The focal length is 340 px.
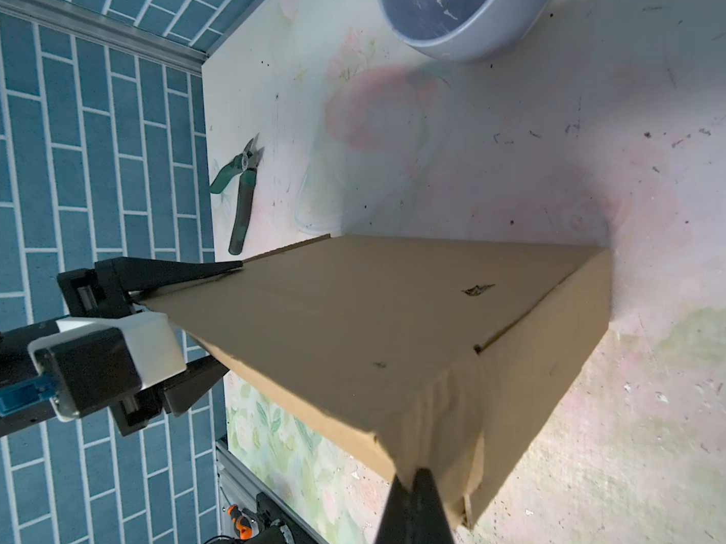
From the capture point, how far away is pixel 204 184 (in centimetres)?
77.9

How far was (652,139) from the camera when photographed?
0.618ft

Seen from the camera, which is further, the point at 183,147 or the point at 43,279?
the point at 183,147

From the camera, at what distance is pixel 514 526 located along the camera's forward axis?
26.6 centimetres

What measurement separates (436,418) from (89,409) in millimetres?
165

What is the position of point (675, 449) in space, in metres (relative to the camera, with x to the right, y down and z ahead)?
(0.191, 0.101, 0.184)

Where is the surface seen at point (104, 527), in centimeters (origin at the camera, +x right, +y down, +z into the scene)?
(-46.3, 43.4, 67.2)

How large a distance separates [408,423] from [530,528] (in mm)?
262

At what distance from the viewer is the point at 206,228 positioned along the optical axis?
787 mm

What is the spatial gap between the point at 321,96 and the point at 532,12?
0.276 metres

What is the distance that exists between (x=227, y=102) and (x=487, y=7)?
21.82 inches

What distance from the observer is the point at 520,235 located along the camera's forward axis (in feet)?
0.826

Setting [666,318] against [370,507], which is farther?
[370,507]

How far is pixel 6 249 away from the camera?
608 millimetres

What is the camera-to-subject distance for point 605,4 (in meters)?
0.205

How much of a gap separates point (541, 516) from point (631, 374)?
0.431ft

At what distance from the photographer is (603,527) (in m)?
0.214

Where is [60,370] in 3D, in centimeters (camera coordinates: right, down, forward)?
(-12.9, 4.0, 16.6)

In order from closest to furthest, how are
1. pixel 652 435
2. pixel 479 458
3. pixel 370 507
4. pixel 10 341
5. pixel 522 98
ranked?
pixel 479 458
pixel 652 435
pixel 10 341
pixel 522 98
pixel 370 507

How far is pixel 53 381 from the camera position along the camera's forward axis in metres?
0.169

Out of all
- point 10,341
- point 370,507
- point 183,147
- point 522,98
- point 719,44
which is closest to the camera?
point 719,44

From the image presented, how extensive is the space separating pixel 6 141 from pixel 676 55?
2.741 ft

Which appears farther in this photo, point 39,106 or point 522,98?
point 39,106
